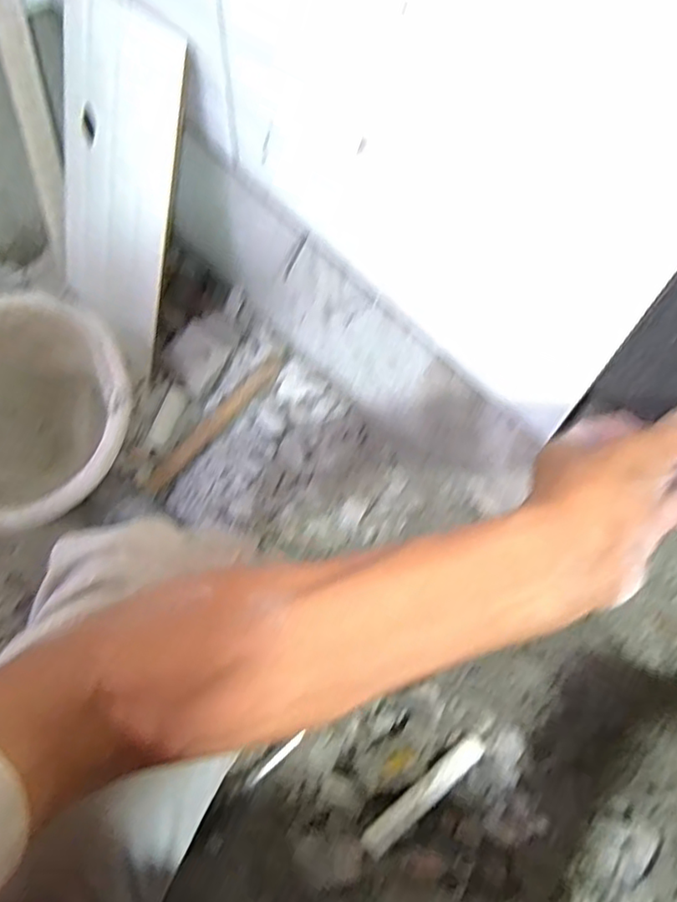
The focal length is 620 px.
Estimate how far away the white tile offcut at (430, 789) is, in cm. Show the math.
Opposite edges: (364, 851), (482, 739)
Physical size ≈ 15.1 cm
Size in the image = sqrt((482 - 364)^2 + (851 - 739)^2) = 163 px
Depth = focal length * physical size / size in the image = 620 * 15.1 / 163 = 57.4 cm
